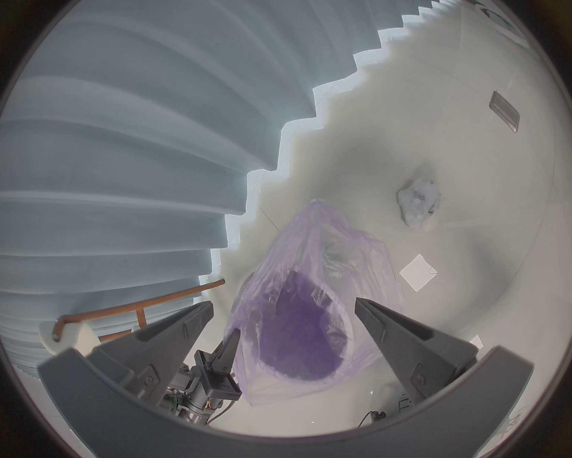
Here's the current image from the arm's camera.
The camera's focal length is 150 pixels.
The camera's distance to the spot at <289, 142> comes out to 19.9 in.
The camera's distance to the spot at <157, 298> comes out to 16.8 in.
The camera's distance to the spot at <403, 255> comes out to 12.6 in.
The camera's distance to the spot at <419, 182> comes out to 10.1 in.
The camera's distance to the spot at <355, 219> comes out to 15.3 in.
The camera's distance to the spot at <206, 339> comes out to 32.7 in.
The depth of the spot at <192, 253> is 24.8 in.
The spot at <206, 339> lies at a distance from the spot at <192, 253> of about 26.3 in.
